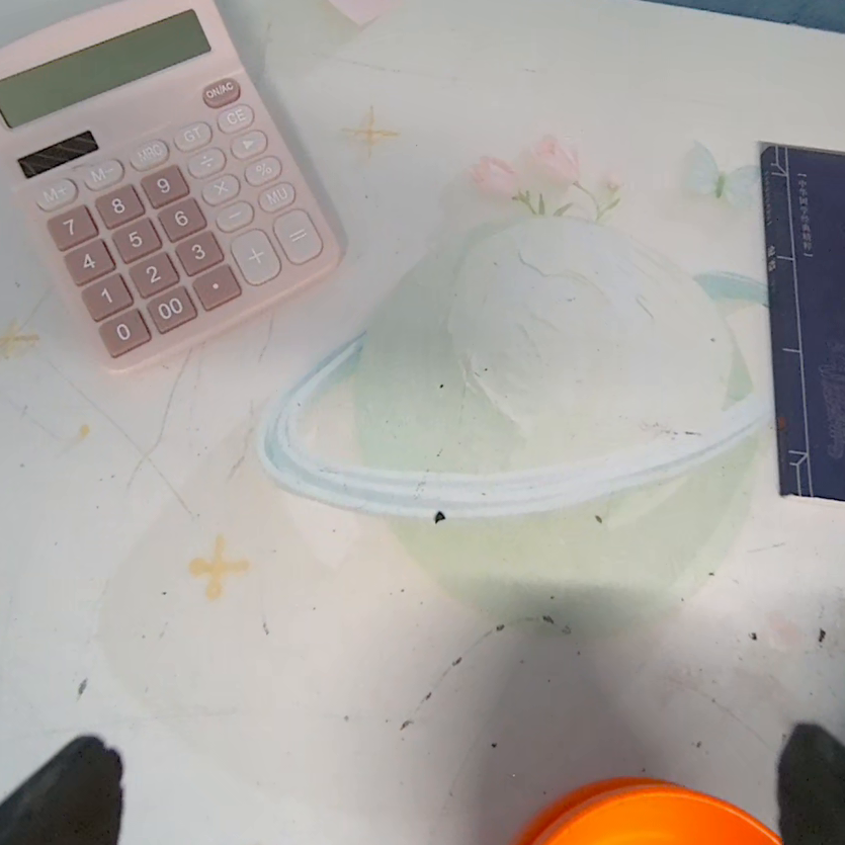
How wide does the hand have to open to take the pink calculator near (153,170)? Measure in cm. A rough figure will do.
approximately 12 cm
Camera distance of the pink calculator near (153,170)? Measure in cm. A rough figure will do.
approximately 31 cm
